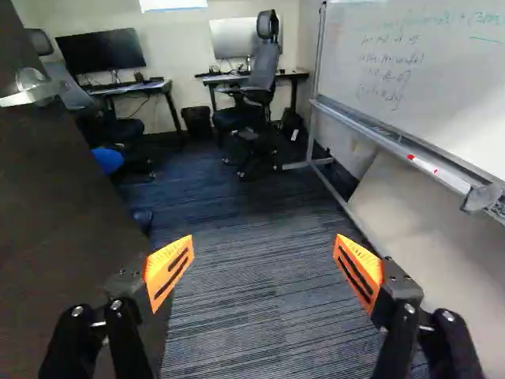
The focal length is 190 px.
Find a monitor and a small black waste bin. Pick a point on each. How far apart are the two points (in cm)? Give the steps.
Monitor: at (107, 50), depth ≈ 199.8 cm
Small black waste bin: at (197, 116), depth ≈ 251.7 cm
Offset in the image plane ≈ 97.3 cm
Depth offset = 251.7 - 199.8 = 51.9 cm
Straight-line distance = √(offset in the image plane² + depth offset²) = √(97.3² + 51.9²) = 110.3 cm
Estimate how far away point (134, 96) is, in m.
2.436
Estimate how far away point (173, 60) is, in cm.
227.0
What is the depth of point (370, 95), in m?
0.921
